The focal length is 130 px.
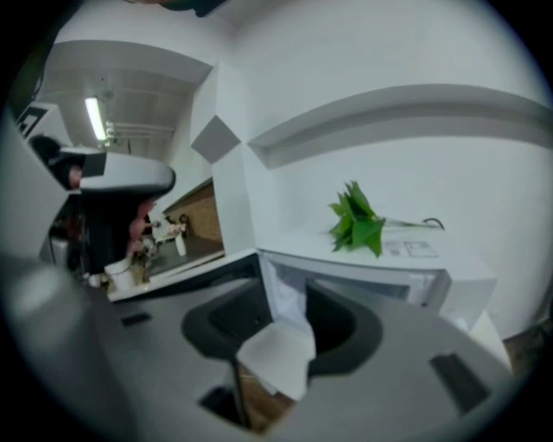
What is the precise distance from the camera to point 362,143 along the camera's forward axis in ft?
1.531

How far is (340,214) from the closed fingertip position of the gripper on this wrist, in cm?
20.9

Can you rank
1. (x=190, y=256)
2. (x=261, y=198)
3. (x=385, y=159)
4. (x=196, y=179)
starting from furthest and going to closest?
(x=196, y=179), (x=190, y=256), (x=261, y=198), (x=385, y=159)

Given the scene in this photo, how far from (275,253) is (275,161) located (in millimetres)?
656

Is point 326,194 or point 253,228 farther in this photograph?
point 253,228

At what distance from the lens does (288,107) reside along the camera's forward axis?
0.476 m

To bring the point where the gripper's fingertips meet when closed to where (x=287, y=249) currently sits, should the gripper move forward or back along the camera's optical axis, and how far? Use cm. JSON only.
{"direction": "forward", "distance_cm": 16.2}

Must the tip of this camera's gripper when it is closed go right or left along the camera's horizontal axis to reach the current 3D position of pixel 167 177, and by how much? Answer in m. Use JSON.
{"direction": "left", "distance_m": 0.089}

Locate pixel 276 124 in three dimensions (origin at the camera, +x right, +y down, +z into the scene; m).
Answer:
(-0.008, -0.437, 0.529)

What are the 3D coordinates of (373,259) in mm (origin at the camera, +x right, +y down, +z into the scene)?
(142, 61, 164)

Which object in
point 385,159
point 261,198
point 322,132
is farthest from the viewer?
point 261,198

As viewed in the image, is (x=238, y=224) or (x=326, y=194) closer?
(x=326, y=194)

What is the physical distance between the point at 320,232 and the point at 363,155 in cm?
42.3

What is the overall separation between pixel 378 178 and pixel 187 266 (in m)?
1.399

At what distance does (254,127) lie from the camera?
2.001ft

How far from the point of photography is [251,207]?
698mm

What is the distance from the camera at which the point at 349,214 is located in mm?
237

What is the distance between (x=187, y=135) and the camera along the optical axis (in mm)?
1377

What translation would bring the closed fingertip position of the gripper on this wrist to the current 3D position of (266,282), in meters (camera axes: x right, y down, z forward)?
(-0.023, 0.107, 0.197)

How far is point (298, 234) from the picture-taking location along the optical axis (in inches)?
14.39

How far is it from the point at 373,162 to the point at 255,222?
0.644m

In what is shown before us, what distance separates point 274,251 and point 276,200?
22.29 inches

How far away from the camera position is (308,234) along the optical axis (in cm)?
35.2

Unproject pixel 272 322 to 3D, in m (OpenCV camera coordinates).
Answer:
(-0.017, 0.305, 0.322)

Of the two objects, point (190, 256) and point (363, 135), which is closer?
point (363, 135)

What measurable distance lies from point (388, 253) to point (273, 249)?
21.7cm

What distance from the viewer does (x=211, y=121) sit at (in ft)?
1.826
